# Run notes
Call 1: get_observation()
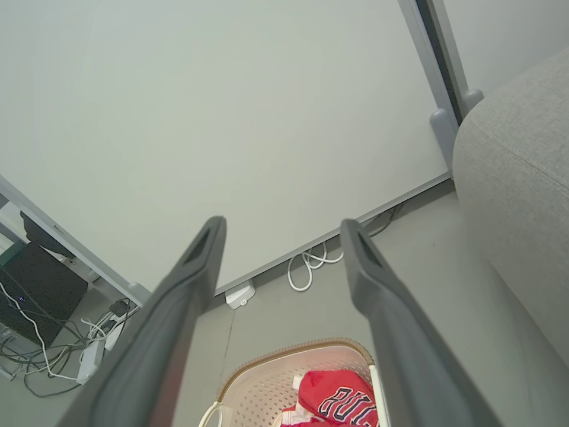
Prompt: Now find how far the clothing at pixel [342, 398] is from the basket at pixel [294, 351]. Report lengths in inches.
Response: approx. 4.0 in

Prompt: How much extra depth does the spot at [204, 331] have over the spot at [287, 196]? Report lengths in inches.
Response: approx. 7.1 in

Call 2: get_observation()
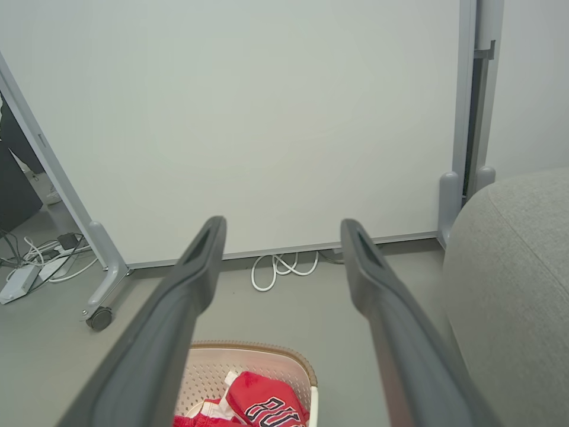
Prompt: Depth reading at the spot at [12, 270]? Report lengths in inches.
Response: approx. 45.2 in

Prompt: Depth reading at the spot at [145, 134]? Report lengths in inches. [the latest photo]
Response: approx. 26.6 in

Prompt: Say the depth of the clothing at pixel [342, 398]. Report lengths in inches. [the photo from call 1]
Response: approx. 16.7 in

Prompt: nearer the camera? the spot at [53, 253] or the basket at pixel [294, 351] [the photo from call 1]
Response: the basket at pixel [294, 351]

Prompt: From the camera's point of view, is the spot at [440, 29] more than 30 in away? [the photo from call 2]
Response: nope

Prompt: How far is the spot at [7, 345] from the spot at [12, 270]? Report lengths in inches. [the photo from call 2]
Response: approx. 19.0 in

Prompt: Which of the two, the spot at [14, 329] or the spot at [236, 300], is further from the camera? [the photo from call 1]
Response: the spot at [14, 329]

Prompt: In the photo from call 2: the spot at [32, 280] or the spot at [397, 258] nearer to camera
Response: the spot at [397, 258]

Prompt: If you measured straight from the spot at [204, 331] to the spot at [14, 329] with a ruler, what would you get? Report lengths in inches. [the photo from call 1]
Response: approx. 46.0 in

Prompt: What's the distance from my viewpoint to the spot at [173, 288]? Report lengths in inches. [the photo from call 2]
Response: approx. 3.0 in

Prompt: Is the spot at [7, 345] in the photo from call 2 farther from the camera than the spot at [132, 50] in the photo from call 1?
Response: yep

